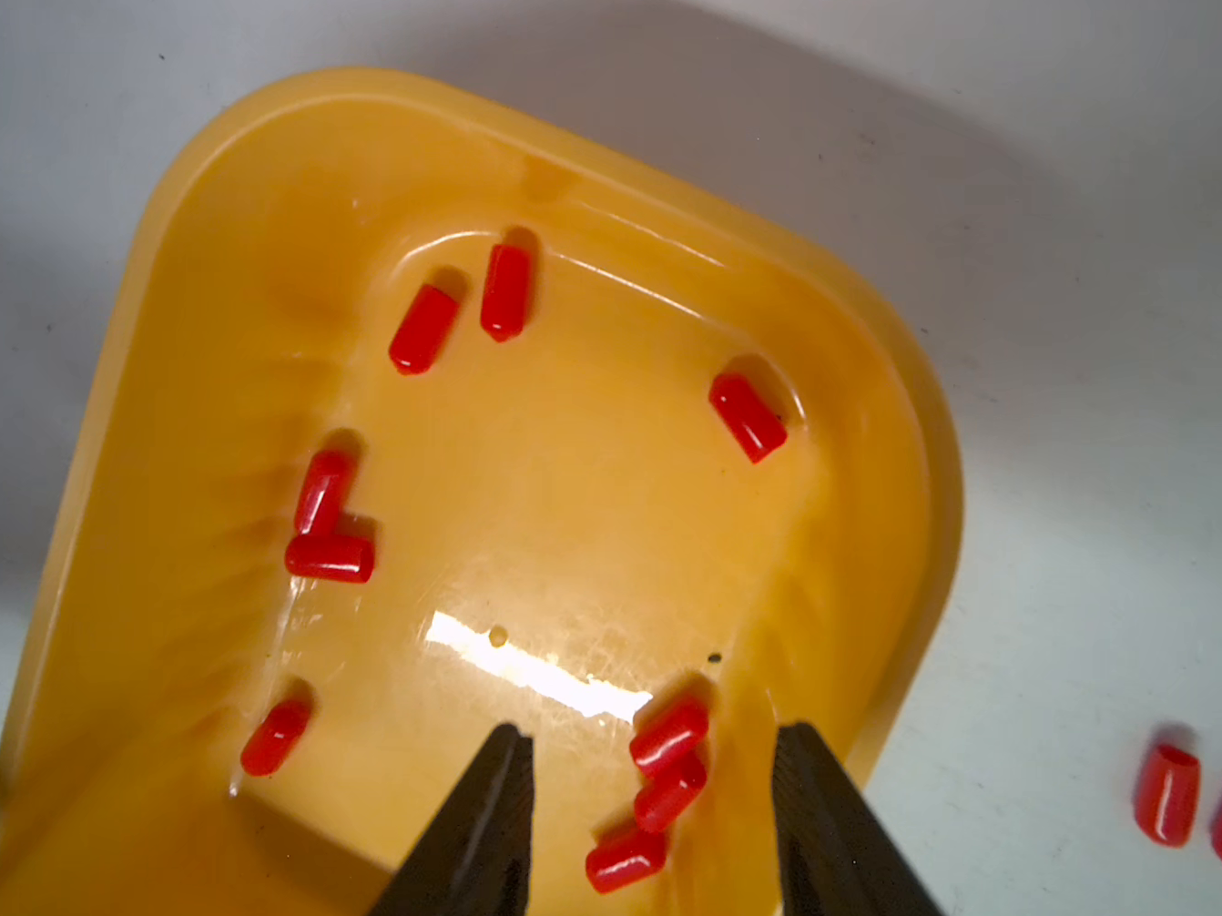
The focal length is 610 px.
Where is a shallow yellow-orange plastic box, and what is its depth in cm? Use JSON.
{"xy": [598, 560], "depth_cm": 18.0}
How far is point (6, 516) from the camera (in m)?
0.199
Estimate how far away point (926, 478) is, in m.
0.116
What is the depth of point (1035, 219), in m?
0.162
